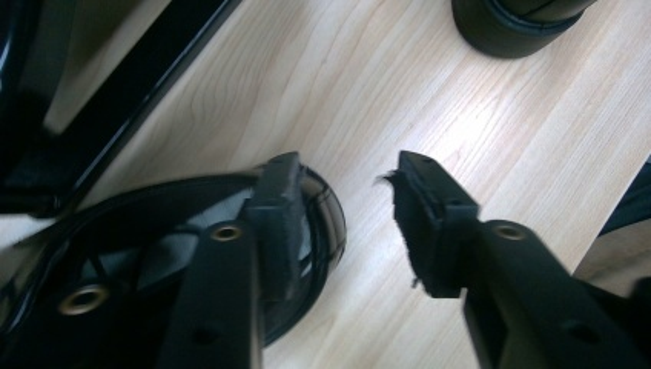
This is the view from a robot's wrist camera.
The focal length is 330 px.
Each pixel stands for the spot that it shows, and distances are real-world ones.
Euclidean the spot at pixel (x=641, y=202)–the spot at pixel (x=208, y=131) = 14.5 in
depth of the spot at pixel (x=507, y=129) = 9.4 in
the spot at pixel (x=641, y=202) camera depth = 11.6 in
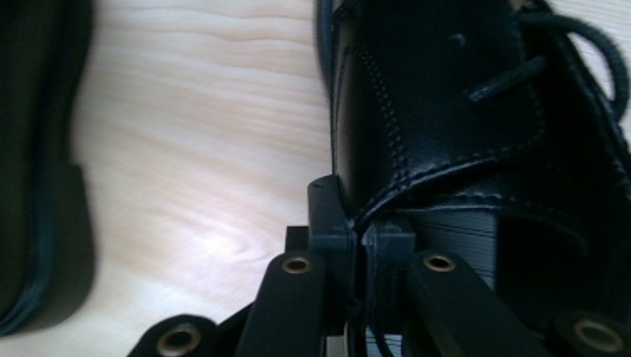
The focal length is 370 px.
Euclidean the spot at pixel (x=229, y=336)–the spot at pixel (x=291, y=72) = 6.6 in
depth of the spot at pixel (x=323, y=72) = 7.8 in
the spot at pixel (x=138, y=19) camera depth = 9.0 in
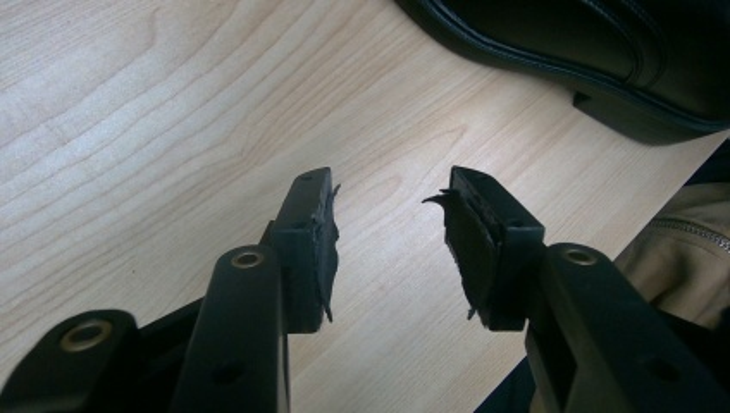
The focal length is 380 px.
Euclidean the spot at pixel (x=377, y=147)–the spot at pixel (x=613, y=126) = 6.1 in
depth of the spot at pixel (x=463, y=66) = 8.4 in
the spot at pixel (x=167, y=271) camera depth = 6.6 in
